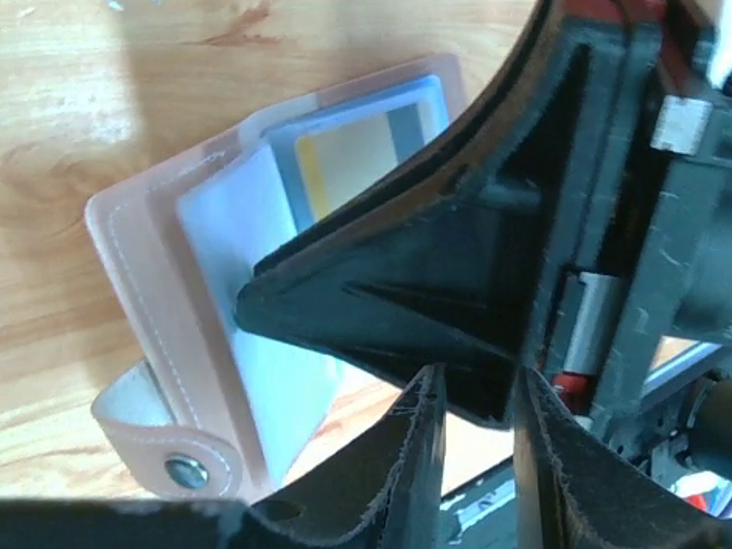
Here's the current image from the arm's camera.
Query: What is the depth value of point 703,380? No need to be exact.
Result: 394 mm
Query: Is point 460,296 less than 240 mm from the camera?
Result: Yes
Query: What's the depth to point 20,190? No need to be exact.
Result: 195 mm
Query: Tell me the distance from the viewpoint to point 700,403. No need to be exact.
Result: 390 mm
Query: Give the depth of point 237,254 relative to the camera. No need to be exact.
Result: 192 mm
